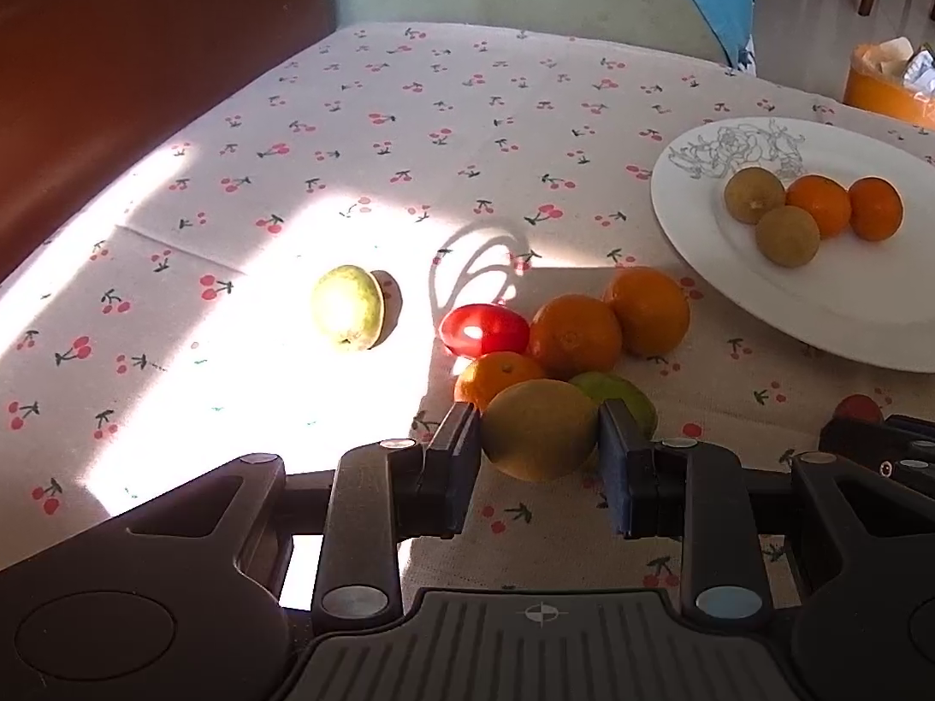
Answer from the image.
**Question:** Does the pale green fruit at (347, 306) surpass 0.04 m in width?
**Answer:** No

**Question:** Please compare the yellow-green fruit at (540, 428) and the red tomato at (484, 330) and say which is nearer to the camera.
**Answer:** The yellow-green fruit.

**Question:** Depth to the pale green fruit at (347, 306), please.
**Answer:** 0.217 m from the camera.

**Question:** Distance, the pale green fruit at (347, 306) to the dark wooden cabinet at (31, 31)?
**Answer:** About 0.218 m apart.

